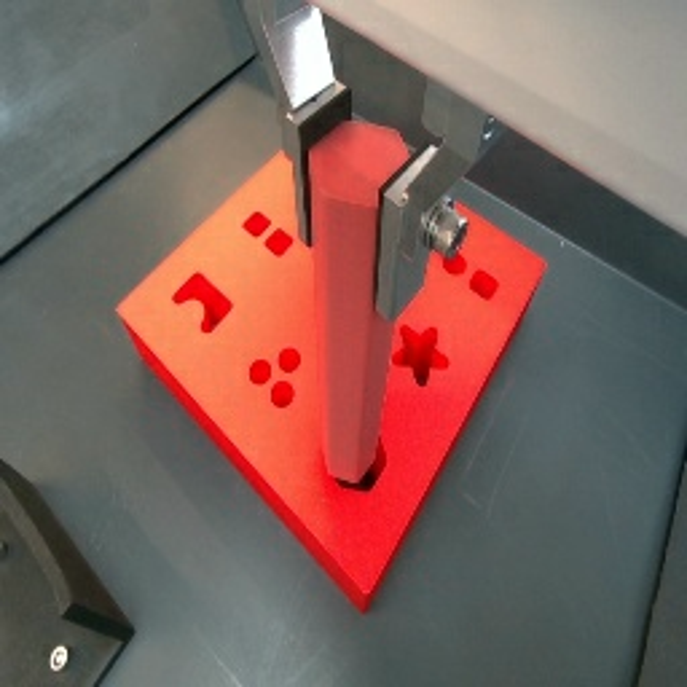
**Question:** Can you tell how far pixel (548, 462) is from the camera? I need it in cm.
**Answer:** 30.1 cm or so.

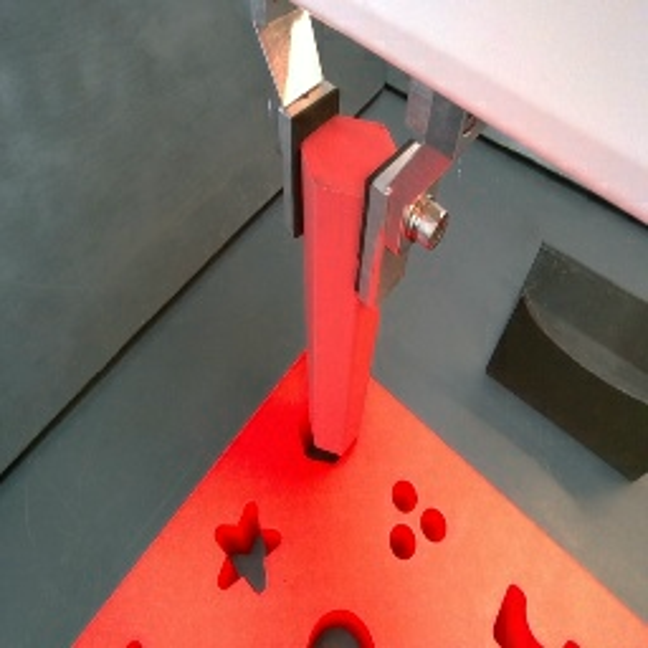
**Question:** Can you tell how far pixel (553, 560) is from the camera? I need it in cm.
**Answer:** 21.8 cm or so.

